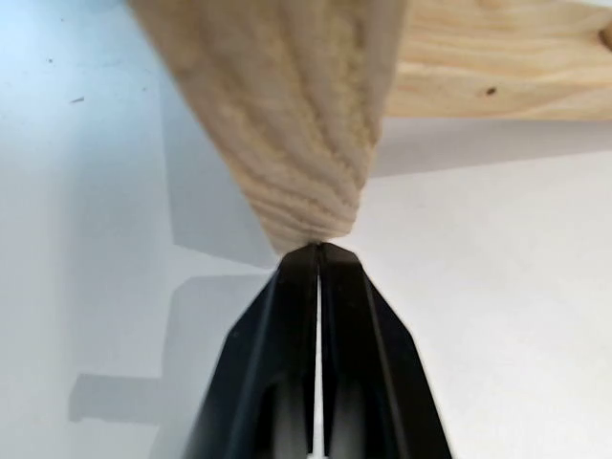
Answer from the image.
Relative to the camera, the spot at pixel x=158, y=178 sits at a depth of 6.0 inches.
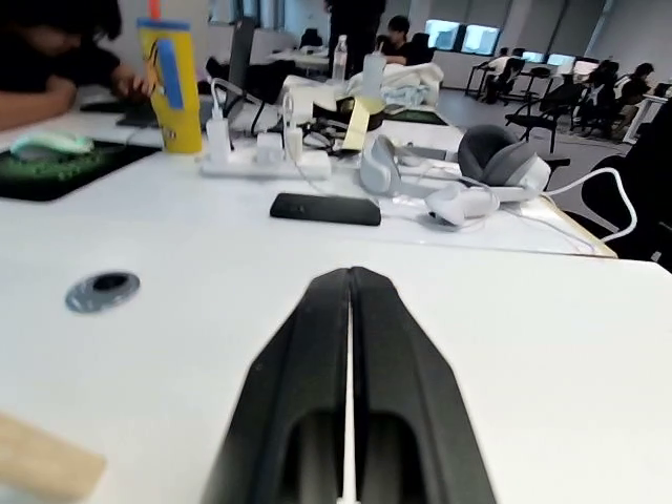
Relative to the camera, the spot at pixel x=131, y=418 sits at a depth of 8.0 inches.
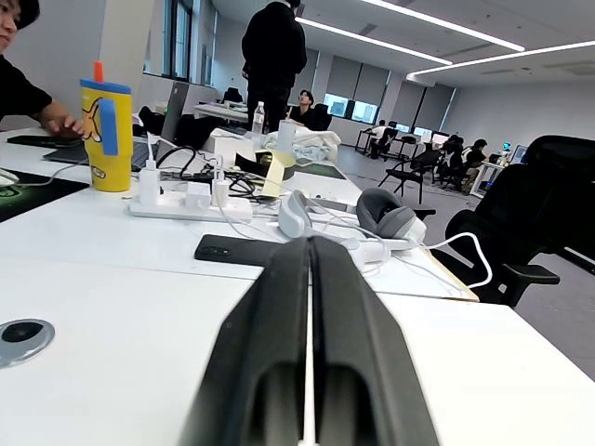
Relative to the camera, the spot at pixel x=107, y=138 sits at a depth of 21.2 inches.
